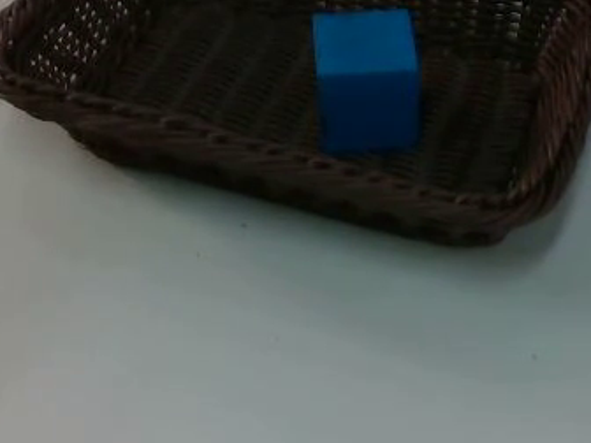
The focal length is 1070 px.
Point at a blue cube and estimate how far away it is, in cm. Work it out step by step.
Pixel: (368, 67)
Edges: (363, 12), (373, 149)
Apparent size = √((373 - 363)² + (149 - 12)²) = 137 px
True size ≈ 6.8 cm
Distance from the camera = focal length × true size / apparent size = 1070 × 6.8 / 137 = 53.1 cm
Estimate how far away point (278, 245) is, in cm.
51.9
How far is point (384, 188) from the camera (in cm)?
46.6
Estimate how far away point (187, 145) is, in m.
0.497
